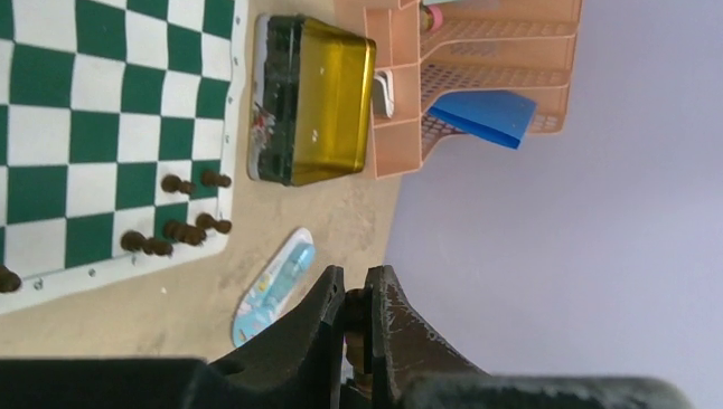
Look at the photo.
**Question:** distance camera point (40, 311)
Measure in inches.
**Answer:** Approximately 13.3in.

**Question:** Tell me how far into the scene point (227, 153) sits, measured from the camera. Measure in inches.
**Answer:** Approximately 18.7in.

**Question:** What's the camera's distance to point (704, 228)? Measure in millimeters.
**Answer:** Approximately 753mm.

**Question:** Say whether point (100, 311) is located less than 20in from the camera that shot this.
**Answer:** Yes.

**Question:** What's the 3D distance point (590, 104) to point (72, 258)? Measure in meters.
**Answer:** Approximately 0.829m.

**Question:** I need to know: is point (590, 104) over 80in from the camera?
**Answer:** No.

